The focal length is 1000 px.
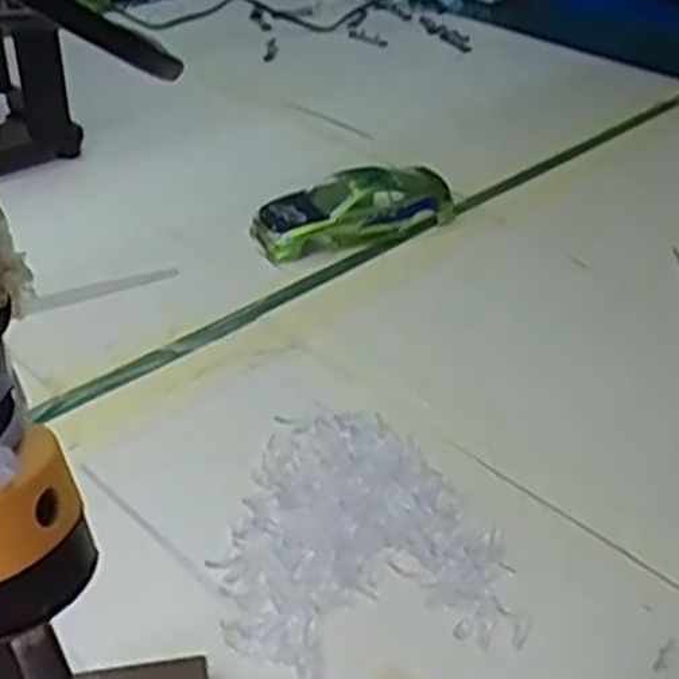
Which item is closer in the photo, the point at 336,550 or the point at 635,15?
the point at 336,550

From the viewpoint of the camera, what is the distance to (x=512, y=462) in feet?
1.54

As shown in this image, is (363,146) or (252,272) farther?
(363,146)

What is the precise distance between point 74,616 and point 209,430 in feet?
0.39

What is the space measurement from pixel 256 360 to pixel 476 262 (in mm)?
161

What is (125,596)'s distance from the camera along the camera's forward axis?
40.2 centimetres

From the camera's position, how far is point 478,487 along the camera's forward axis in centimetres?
45.5

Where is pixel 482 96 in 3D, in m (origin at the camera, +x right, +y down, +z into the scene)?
(0.133, -0.226, 0.917)

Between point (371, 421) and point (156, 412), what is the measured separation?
105mm

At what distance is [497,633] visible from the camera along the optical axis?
1.277 ft

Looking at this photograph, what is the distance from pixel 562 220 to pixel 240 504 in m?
0.31

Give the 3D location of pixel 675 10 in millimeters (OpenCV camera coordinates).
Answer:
(302, -295, 878)

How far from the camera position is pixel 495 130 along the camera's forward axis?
916 mm

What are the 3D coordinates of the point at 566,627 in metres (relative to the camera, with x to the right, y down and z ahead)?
(0.088, 0.111, 0.392)

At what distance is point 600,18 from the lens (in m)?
0.98

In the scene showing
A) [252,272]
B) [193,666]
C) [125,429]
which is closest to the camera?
[193,666]

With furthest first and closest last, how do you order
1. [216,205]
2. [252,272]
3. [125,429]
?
[216,205] → [252,272] → [125,429]

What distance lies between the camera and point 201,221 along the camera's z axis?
2.169 feet

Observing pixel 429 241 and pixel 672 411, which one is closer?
pixel 672 411

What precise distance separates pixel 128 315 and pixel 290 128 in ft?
0.90

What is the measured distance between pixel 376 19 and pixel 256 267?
45.1 cm

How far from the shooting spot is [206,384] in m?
0.51

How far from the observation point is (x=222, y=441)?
1.566 feet
